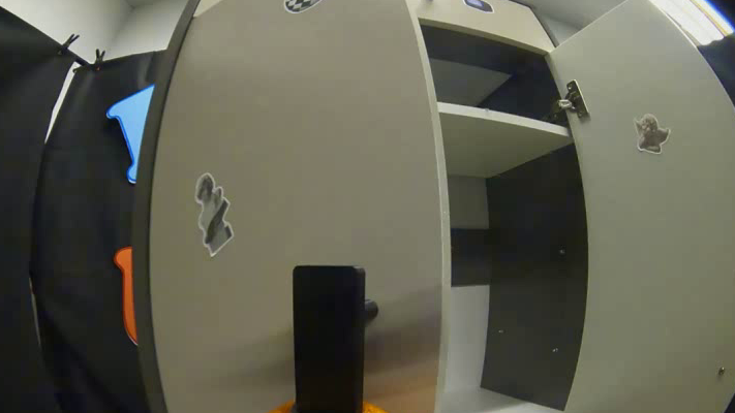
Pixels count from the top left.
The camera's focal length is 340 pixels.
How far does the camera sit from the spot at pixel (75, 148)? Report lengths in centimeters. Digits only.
60.1
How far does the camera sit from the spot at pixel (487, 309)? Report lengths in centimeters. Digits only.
56.8
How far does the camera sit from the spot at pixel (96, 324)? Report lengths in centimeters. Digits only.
51.8
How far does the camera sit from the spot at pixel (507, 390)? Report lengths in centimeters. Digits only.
45.5
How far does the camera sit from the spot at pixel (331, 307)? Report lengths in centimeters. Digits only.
11.8
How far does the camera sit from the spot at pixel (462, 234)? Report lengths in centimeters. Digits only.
58.1
